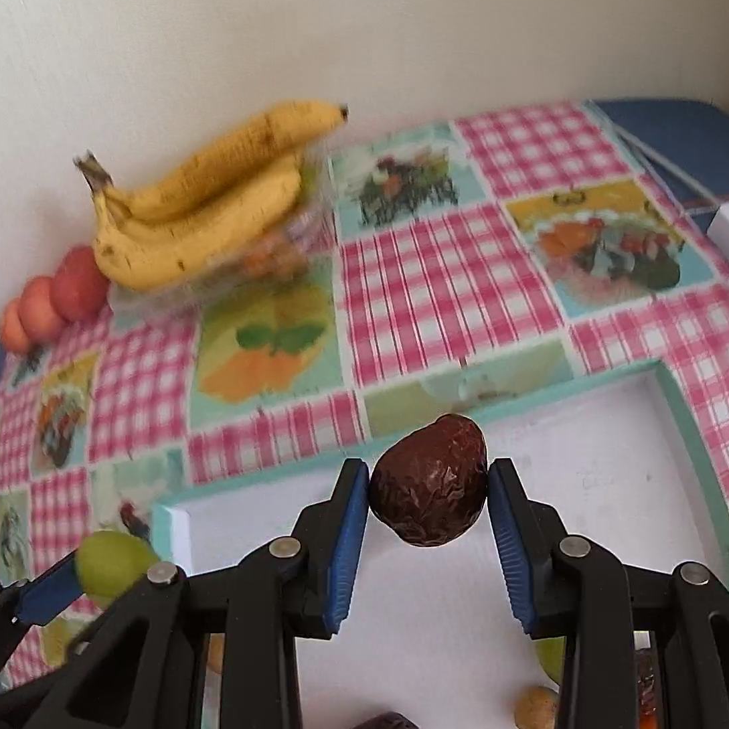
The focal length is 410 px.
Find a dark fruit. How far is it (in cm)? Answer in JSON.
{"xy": [431, 483], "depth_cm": 11.1}
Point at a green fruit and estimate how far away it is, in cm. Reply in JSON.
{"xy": [550, 649], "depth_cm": 13.9}
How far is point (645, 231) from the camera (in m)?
0.251
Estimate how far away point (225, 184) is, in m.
0.248
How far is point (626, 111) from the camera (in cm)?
32.5
